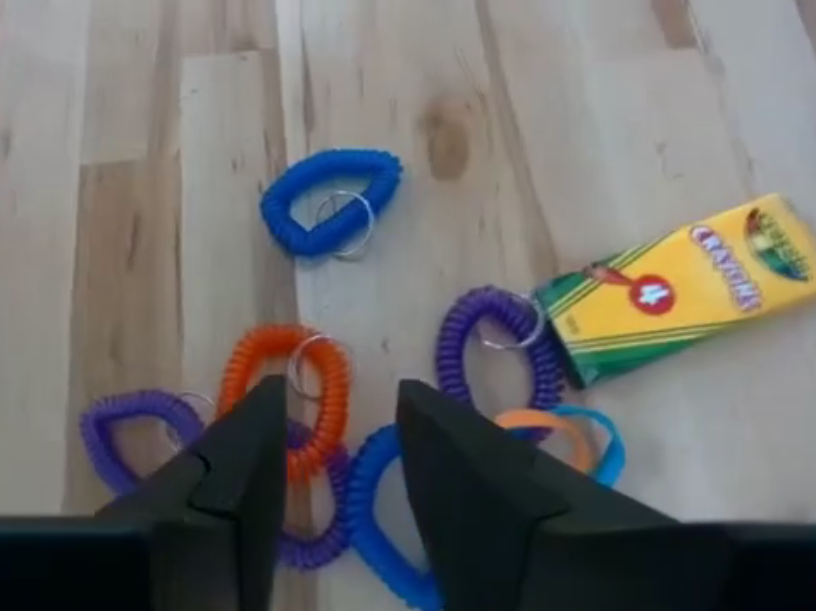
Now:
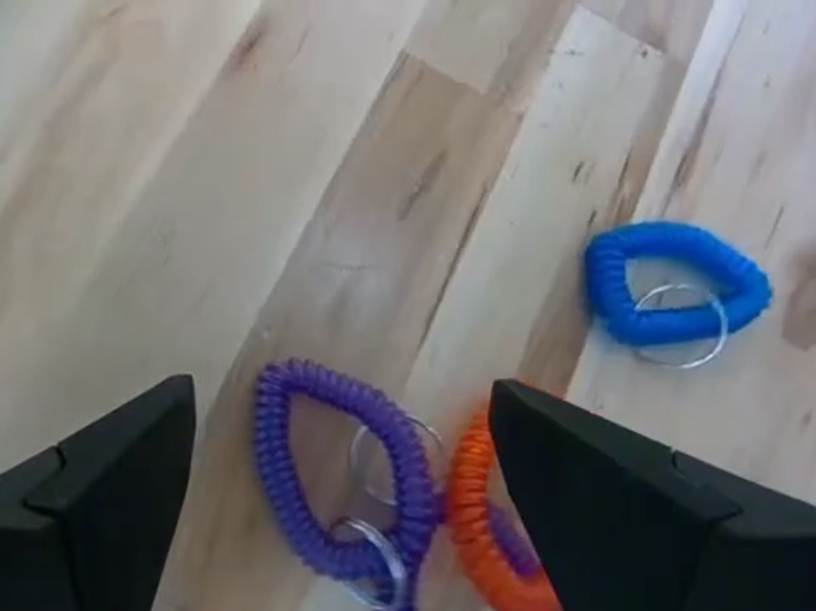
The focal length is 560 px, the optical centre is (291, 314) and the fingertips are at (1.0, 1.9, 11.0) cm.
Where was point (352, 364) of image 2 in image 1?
[138, 380]
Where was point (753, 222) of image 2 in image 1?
[376, 118]
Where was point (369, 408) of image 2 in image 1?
[157, 407]
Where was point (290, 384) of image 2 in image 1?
[99, 420]
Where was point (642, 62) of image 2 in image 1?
[246, 64]
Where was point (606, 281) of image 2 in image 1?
[279, 225]
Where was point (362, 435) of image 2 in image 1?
[163, 427]
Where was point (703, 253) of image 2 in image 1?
[341, 165]
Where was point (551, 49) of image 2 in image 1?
[178, 98]
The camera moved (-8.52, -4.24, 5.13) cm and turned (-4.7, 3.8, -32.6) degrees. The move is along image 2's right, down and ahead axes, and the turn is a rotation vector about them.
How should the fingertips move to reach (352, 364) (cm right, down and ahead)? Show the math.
Match in image 1: (138, 380)
Lens distortion: small
With the camera's turn undone = (138, 380) rotated by (4.7, -3.8, 32.6) degrees = (100, 232)
Disparity in x = 100 - 352 = -252 px
Pixels from centre = 100 - 291 = -191 px
Depth = (focal length * move right - pixels from centre * move ahead) / disparity = (560 * (-8.52) - (-191) * 5.13) / (-252) = (-4771.2 - (-979.83)) / (-252) = -3791.37 / (-252) = 15.0 cm
Right of the camera = (x - centre x) * depth / focal length = (352 - 291) * 15.0 / 560 = 1.6 cm
Down from the camera = (y - centre y) * depth / focal length = (364 - 314) * 15.0 / 560 = 1.3 cm
Offset = (right, down, depth) - fingertips = (1.6, 1.3, 15.0) - (1.0, 1.9, 11.0) = (0.6, -0.6, 4.0) cm
Between the fingers? no
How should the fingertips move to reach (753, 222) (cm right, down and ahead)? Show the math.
Match in image 1: (376, 118)
Lens distortion: small
With the camera's turn undone = (376, 118) rotated by (4.7, -3.8, 32.6) degrees = (448, 139)
Disparity in x = 448 - 753 = -305 px
Pixels from centre = 448 - 291 = 157 px
Depth = (focal length * move right - pixels from centre * move ahead) / disparity = (560 * (-8.52) - 157 * 5.13) / (-305) = (-4771.2 - 805.41) / (-305) = -5576.61 / (-305) = 18.3 cm
Right of the camera ~ 15.3 cm
Down from the camera ~ -3.0 cm
Offset = (right, down, depth) - fingertips = (15.3, -3.0, 18.3) - (1.0, 1.9, 11.0) = (14.3, -4.9, 7.3) cm
Between the fingers? no
